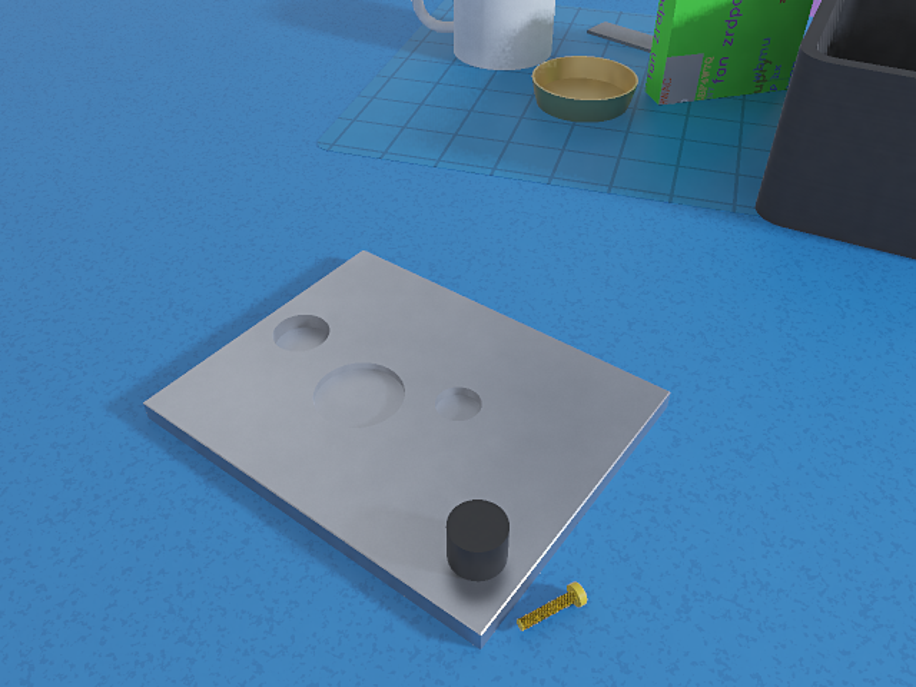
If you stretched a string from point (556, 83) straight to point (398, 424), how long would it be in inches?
16
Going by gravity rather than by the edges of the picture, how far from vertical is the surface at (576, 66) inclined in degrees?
12
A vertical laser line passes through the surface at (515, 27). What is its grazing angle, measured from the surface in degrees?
0
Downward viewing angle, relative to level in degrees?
42
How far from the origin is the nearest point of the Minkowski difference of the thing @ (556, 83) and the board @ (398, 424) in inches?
9
